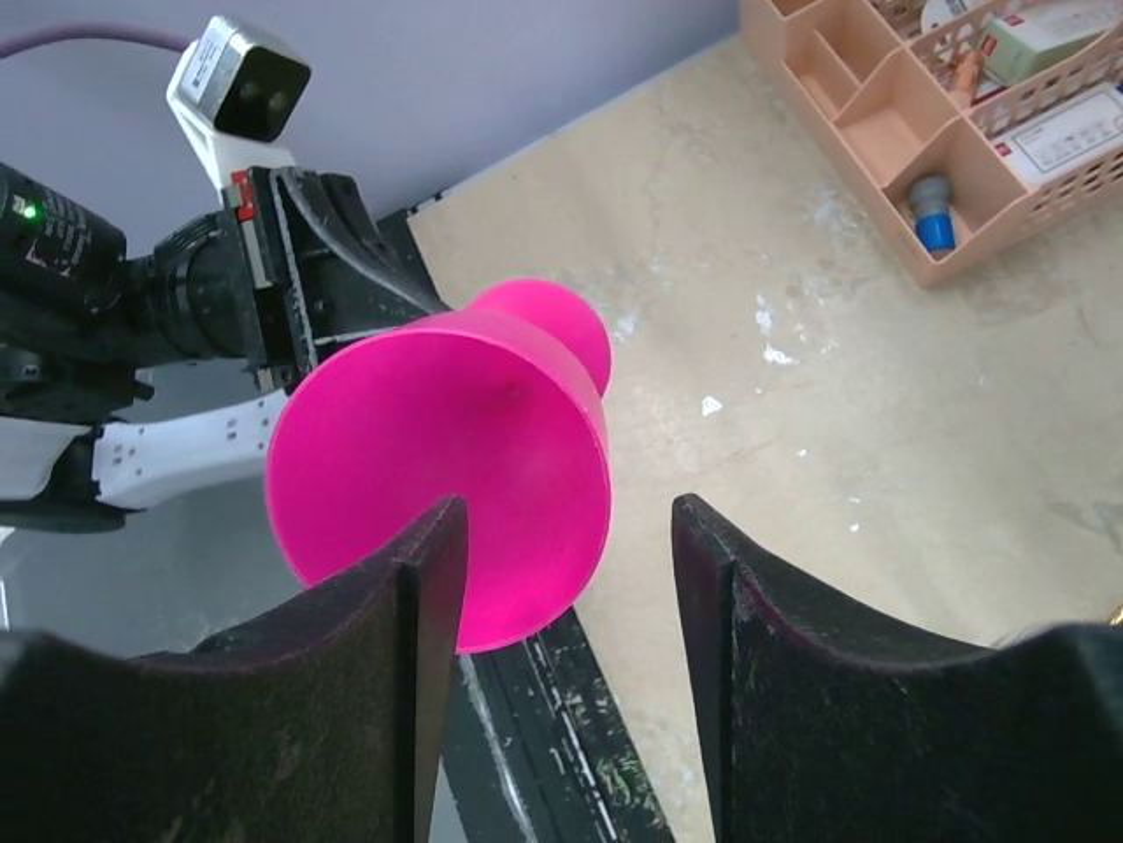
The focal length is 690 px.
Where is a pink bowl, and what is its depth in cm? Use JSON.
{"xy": [469, 404], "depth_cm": 19.5}
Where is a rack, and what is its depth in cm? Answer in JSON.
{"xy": [860, 74], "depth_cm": 60.7}
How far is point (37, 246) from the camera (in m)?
0.28
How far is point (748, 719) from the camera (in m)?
0.08
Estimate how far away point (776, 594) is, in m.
0.09
